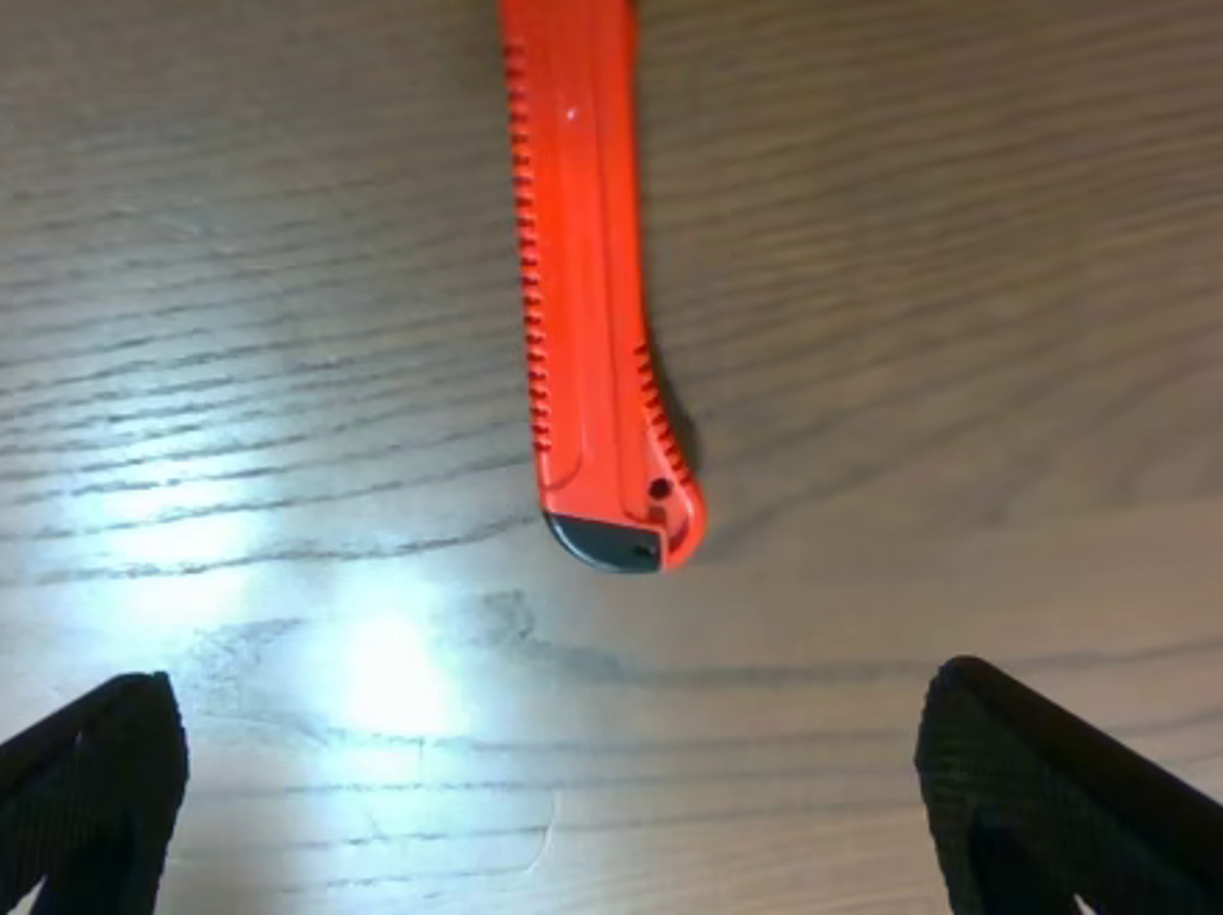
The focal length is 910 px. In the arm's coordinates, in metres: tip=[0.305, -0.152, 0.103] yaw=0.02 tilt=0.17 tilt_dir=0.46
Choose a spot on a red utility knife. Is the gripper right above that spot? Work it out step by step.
Red utility knife: pixel (622, 505)
Where the gripper would land: (467, 380)
Offset right in the picture ≈ 0.032 m
Offset up in the picture ≈ -0.026 m
Picture right, in the arm's axes = (cos(yaw), sin(yaw)) = (cos(0.02), sin(0.02)) = (1.000, 0.020)
Picture up, in the arm's axes = (-sin(yaw), cos(yaw)) = (-0.020, 1.000)
Move = offset right × picture right + offset up × picture up = 0.032 × (1.000, 0.020) + (-0.026) × (-0.020, 1.000) = (0.033, -0.025) m
Goal = tip + move = (0.305, -0.152) + (0.033, -0.025) = (0.338, -0.177) m
Distance to move = √(0.033² + (-0.025)²) = 0.041 m
Lined up (within 0.02 m)? 0.041 ≥ 0.02, so no
